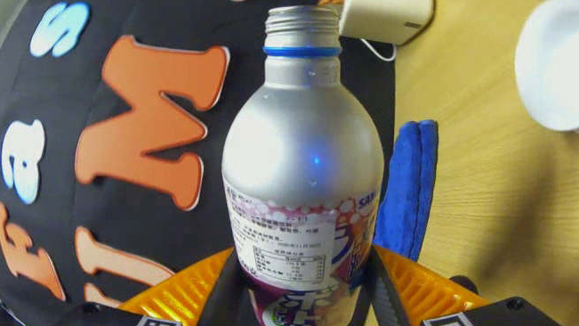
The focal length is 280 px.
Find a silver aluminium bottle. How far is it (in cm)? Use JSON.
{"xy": [302, 155], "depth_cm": 8.3}
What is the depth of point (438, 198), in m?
0.313
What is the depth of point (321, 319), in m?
0.105
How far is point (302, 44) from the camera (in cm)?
8.6
